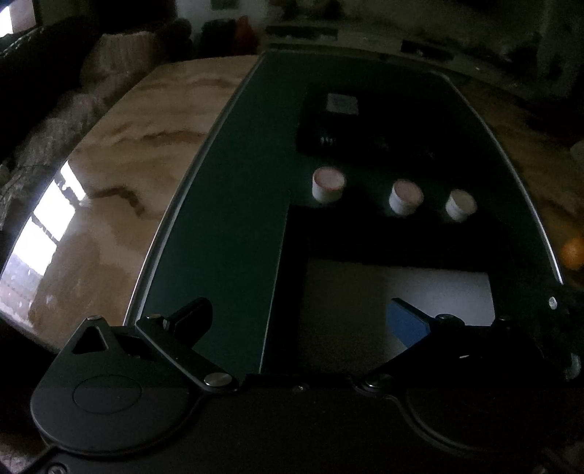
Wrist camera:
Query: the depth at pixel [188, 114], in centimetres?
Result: 47.3 cm.
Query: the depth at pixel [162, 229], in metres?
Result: 0.299 m.
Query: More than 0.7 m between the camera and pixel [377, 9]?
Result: Yes.
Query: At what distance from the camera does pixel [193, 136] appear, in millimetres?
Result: 425 mm.
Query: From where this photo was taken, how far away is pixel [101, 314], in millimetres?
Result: 239 mm.
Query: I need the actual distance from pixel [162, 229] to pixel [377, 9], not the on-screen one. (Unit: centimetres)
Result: 213.5 cm.
